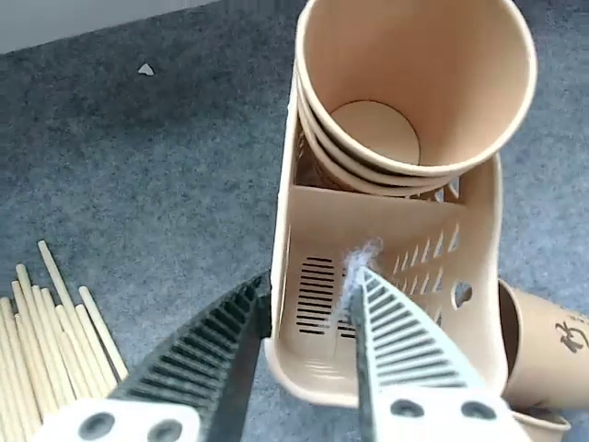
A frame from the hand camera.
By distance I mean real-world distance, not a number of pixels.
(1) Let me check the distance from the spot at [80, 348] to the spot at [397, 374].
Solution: 9.9 in or so.
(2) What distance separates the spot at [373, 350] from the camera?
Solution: Roughly 3.7 in.
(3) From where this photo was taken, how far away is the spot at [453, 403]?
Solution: Somewhere near 3.0 in.
